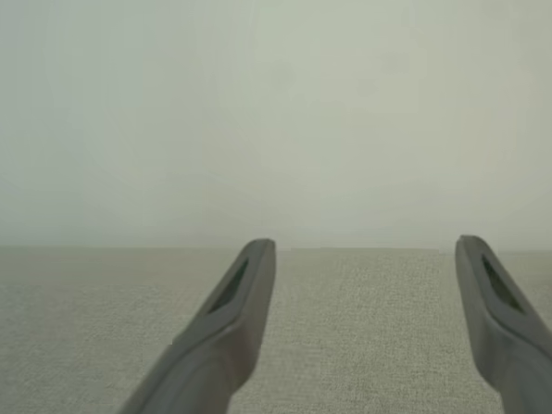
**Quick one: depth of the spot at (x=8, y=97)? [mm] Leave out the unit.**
649

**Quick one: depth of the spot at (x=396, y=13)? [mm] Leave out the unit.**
468

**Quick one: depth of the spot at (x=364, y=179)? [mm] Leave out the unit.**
545

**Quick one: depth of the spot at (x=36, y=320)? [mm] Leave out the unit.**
373

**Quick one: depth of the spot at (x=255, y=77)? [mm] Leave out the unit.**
540

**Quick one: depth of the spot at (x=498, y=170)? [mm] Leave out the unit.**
489

